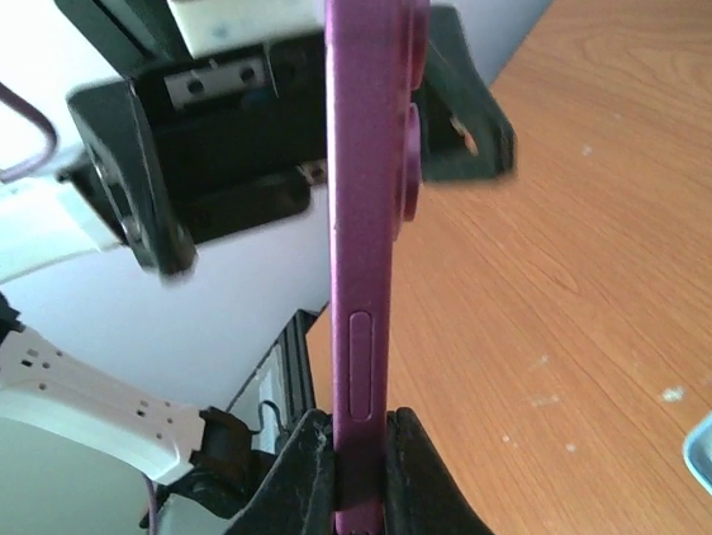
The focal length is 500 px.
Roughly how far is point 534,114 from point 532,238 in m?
0.154

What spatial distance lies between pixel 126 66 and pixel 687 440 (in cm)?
34.5

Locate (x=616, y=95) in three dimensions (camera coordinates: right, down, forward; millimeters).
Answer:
(221, -145, 416)

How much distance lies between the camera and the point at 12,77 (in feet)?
1.836

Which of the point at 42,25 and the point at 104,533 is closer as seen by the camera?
the point at 42,25

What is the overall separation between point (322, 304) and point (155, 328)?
27.1 centimetres

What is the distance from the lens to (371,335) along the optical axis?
0.208 feet

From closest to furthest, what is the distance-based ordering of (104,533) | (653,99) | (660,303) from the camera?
(660,303) < (653,99) < (104,533)

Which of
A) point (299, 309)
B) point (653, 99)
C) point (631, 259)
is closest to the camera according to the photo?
point (631, 259)

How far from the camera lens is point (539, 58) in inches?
21.19

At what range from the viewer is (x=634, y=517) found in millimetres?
271

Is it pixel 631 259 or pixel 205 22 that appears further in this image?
pixel 631 259

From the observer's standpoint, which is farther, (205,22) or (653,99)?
(653,99)

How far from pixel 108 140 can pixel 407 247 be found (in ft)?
1.585

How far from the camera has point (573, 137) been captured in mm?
440

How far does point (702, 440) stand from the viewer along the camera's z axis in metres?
0.256

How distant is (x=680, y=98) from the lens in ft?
1.179

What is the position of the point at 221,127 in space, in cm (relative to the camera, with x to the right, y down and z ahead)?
(-5.1, -5.3, 18.6)

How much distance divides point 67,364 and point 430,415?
12.63 inches

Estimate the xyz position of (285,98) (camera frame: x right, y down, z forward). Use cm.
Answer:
(-2.7, -6.5, 18.8)

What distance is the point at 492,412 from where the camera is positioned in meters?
0.385

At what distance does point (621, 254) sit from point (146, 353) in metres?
0.722

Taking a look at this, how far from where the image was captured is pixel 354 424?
7.0 cm
